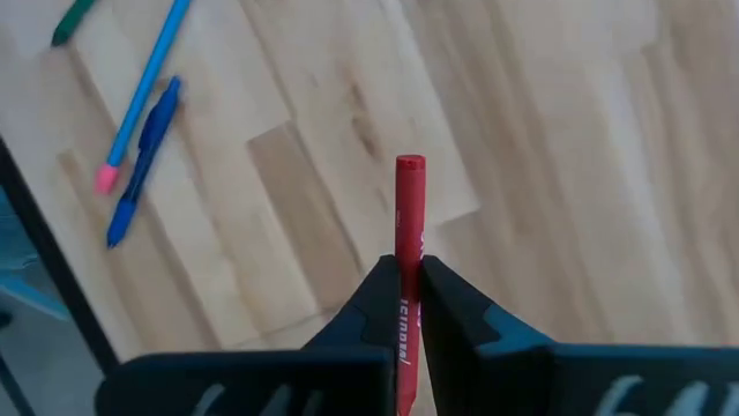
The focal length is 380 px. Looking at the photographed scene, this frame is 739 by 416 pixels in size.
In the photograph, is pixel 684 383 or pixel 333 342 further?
pixel 333 342

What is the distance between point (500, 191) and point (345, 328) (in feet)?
0.661

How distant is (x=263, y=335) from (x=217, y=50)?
0.685 feet

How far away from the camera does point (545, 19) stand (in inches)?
8.77

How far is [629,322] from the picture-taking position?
24.8 centimetres

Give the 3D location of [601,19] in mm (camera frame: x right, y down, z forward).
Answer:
(132, -112, 219)

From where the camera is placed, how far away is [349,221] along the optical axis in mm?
262

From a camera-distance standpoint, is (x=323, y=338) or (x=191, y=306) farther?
(x=191, y=306)

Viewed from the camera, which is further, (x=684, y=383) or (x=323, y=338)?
(x=323, y=338)

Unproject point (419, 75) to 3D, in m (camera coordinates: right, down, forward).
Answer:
(0.027, -0.085, 0.238)

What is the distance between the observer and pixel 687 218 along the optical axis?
0.760 ft

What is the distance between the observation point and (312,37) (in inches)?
9.57

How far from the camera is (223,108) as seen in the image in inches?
10.22

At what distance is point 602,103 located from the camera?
227 mm

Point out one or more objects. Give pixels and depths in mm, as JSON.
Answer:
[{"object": "red crayon", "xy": [411, 202], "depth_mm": 96}]

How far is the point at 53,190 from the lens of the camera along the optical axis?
0.952ft

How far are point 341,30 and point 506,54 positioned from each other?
0.344 feet

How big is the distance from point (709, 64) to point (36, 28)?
44.4 centimetres
